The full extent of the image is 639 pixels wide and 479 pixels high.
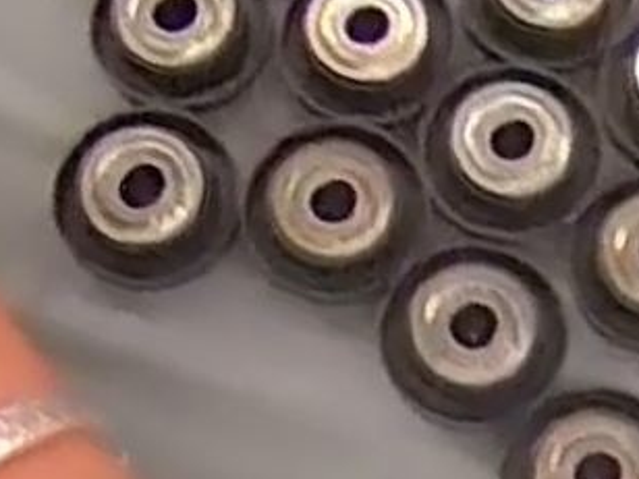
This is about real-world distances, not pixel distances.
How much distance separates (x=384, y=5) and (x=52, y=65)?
0.207 feet

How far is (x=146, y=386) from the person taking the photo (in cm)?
28.4

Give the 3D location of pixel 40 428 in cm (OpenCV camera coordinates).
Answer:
(-4.1, 2.8, 23.9)

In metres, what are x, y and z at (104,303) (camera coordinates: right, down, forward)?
(-0.038, 0.012, 0.292)

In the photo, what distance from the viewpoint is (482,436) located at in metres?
0.280

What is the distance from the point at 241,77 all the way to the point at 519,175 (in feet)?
0.181

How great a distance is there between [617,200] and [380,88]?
0.161 feet

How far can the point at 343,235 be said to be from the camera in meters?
0.287

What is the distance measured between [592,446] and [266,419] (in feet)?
0.189

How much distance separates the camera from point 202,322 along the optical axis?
0.951ft

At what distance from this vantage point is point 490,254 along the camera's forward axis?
28.7 centimetres

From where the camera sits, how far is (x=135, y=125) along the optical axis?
0.300 meters

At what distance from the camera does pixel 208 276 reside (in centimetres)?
29.1

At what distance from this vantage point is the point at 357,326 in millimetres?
287

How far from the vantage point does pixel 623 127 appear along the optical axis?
29.1 cm

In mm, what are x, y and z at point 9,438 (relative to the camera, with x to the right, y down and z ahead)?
(-45, 29, 236)

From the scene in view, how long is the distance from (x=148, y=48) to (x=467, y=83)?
59mm

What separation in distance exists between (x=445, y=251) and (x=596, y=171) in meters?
0.032
